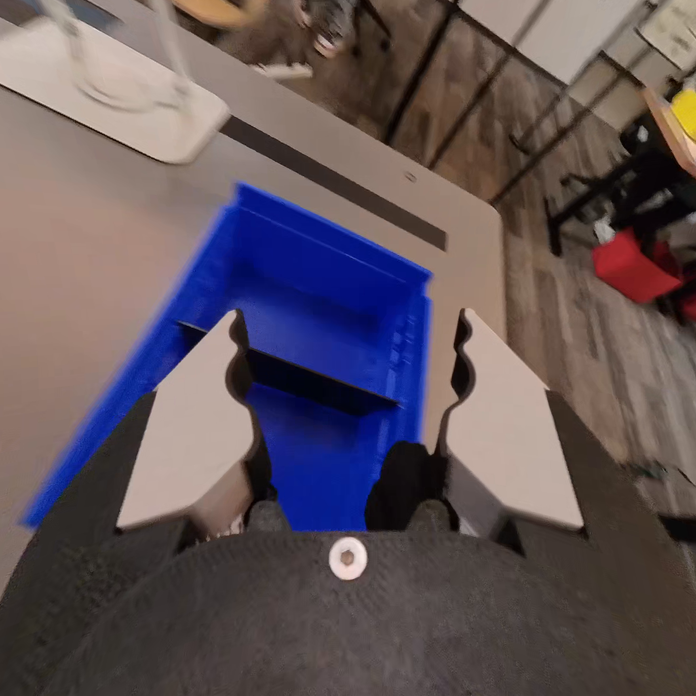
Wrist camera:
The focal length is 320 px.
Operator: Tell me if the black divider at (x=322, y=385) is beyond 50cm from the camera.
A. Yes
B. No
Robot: B
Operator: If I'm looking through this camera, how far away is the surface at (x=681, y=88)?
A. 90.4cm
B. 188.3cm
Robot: B
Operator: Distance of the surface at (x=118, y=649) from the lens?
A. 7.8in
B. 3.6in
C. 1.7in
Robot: C
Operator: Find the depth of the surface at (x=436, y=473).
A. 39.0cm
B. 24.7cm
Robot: B
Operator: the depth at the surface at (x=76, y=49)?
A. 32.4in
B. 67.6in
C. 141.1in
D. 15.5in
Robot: D
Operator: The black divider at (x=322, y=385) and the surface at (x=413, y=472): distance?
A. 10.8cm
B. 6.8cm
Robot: A
